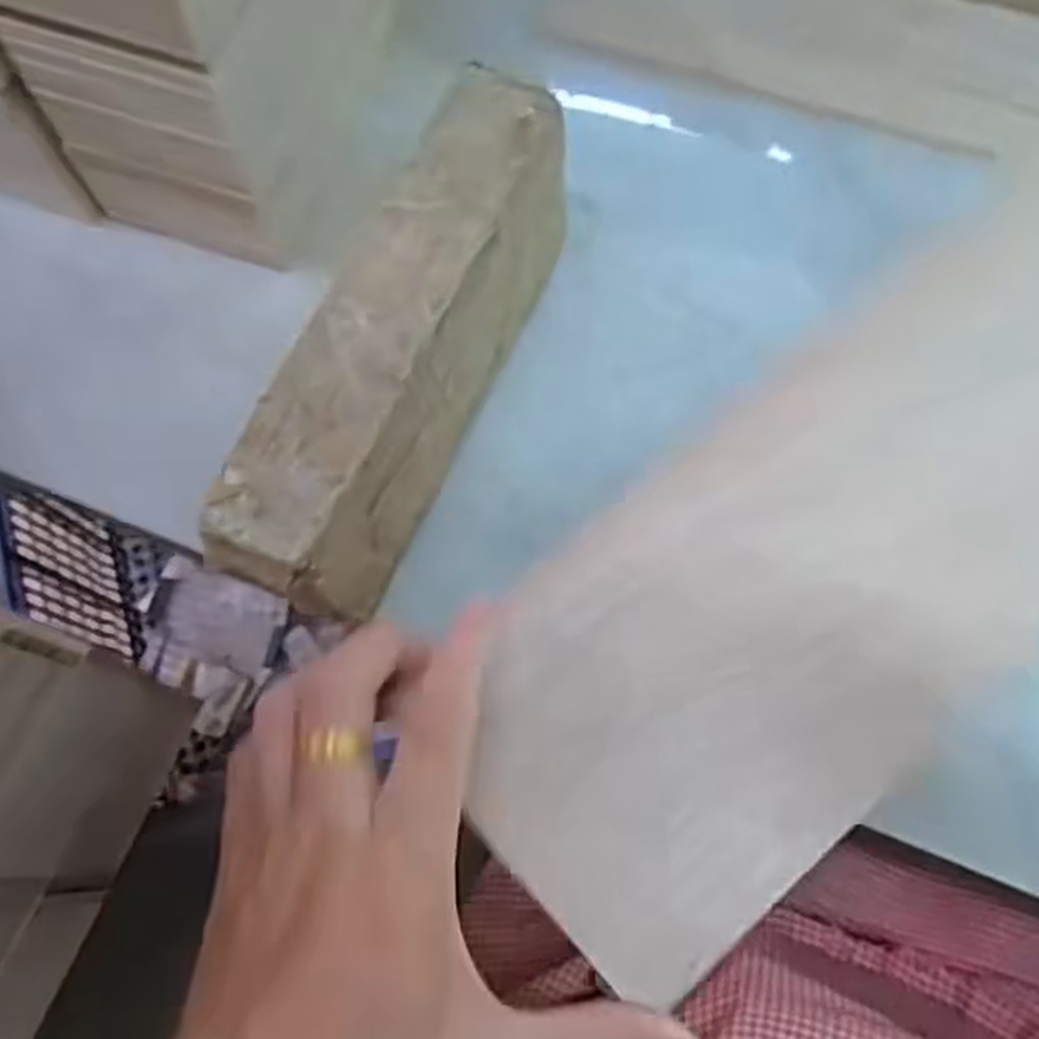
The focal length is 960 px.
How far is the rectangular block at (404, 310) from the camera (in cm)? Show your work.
Opposite edges: (540, 86), (271, 590)
Physical size ≈ 22.6 cm
Size in the image = √((540 − 271)² + (590 − 86)²) = 571 px
Depth = focal length × physical size / size in the image = 960 × 22.6 / 571 = 38.0 cm
